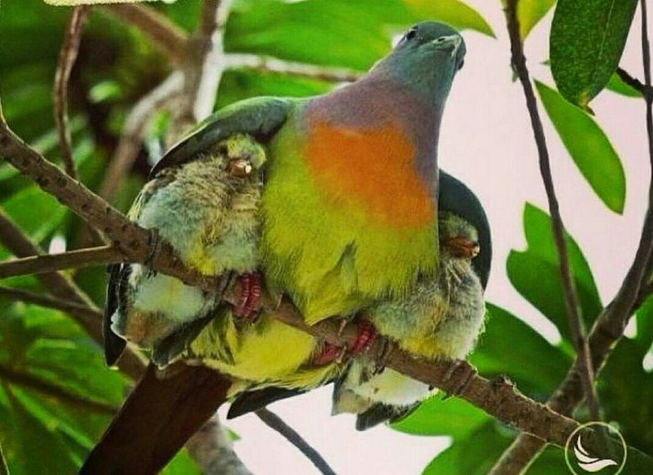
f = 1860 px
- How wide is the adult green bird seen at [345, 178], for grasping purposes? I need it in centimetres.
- Just about 11.4 cm.
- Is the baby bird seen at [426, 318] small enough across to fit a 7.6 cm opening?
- yep
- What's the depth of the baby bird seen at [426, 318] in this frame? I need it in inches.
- Around 33.5 in.
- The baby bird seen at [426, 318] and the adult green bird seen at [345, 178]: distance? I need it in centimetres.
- Around 7.6 cm, point to point.
